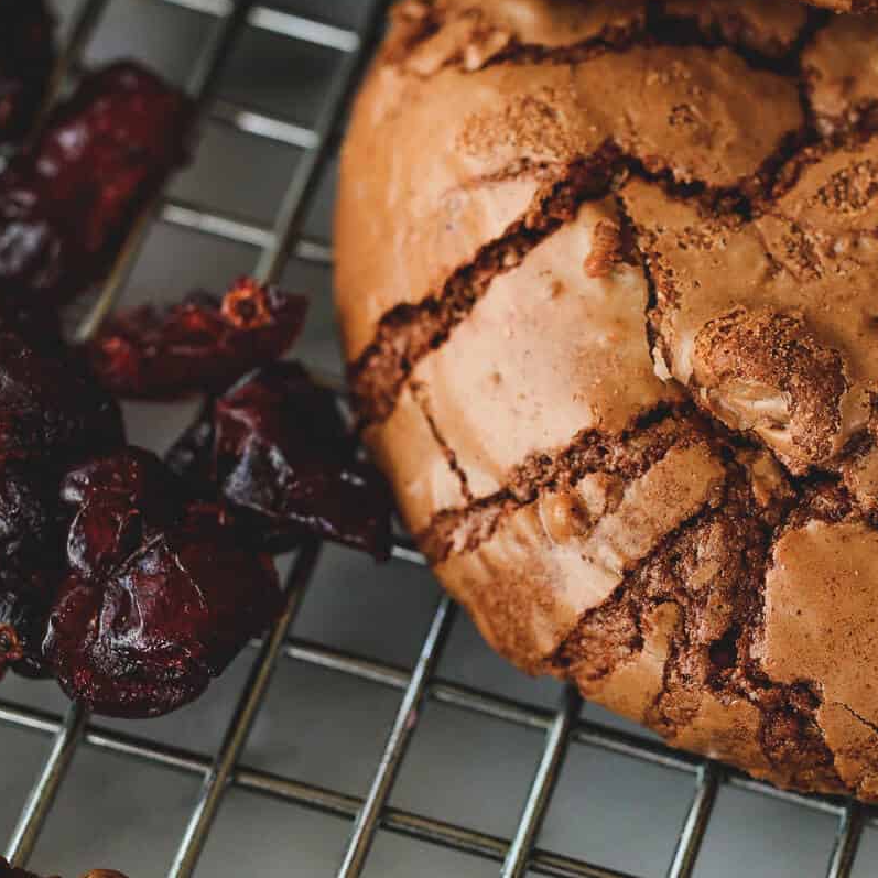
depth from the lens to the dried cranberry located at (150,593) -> 149 mm
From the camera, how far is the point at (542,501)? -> 148 mm
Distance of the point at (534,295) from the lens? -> 148 mm
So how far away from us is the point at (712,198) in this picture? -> 149 mm
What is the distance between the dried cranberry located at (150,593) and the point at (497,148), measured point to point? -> 36 mm
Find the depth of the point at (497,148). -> 151 mm
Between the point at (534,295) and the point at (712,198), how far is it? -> 13 mm
